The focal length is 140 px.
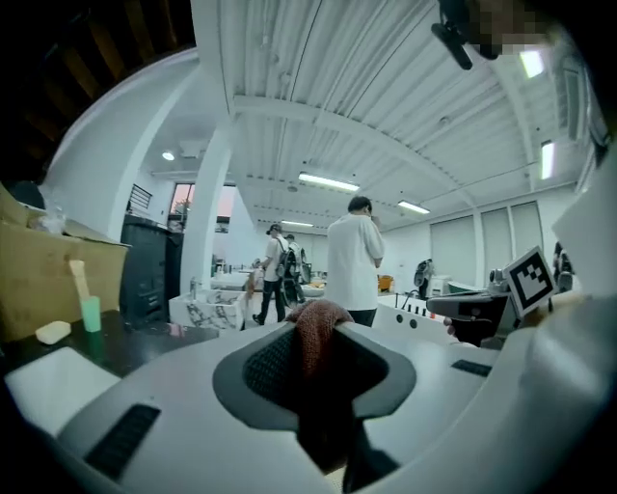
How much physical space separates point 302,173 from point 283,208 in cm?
286.4

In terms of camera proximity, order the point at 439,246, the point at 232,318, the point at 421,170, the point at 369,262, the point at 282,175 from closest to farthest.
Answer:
the point at 232,318 < the point at 369,262 < the point at 421,170 < the point at 282,175 < the point at 439,246

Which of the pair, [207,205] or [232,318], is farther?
[207,205]

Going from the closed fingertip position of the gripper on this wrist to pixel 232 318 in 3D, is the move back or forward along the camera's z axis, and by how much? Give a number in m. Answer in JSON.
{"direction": "forward", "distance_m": 0.682}

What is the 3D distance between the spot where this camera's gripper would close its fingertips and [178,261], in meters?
1.763

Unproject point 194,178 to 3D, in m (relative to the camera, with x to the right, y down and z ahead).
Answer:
(-5.454, -3.290, 5.321)

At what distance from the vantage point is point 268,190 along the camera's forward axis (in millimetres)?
3698

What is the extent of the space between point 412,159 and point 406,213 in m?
2.829

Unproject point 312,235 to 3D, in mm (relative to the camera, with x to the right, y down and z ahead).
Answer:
(57, -548, 6270)

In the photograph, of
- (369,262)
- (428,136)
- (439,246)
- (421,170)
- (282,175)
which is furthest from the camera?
(439,246)

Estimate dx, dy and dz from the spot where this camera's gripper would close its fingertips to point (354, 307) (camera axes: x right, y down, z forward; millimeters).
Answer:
(291, 358, 849)

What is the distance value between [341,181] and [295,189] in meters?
0.946

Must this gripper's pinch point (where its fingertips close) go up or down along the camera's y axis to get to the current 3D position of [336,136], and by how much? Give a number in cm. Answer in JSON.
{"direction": "up", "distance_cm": 171.3}

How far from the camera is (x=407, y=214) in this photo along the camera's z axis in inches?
166.95

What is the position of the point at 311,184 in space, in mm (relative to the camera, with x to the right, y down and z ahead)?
(8, -1538, 3343)

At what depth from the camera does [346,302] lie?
3.232 feet

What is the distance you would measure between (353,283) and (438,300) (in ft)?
2.719

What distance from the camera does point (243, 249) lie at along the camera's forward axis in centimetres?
604.9

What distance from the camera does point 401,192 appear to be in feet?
10.432

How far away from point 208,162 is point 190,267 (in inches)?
45.35

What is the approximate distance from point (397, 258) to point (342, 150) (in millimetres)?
4862

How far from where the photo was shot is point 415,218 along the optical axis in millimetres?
4354

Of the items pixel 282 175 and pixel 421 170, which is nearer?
pixel 421 170

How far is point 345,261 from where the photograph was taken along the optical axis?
104.3cm

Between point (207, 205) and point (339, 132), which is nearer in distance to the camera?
point (207, 205)

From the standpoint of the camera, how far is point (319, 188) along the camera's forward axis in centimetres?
345.5

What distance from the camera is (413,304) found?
159.5 centimetres
